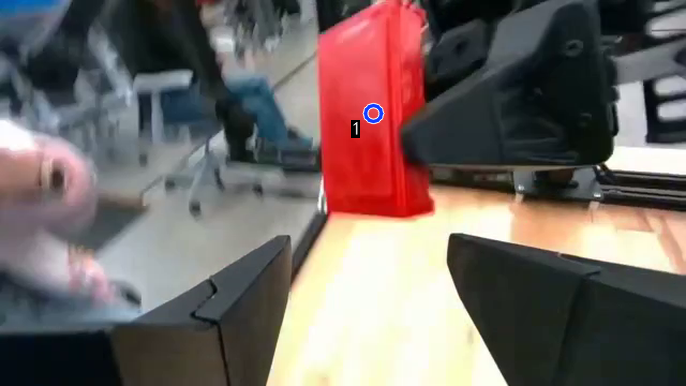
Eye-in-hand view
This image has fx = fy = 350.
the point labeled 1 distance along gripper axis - 0.007 m
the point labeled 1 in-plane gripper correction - left 0.001 m and up 0.042 m
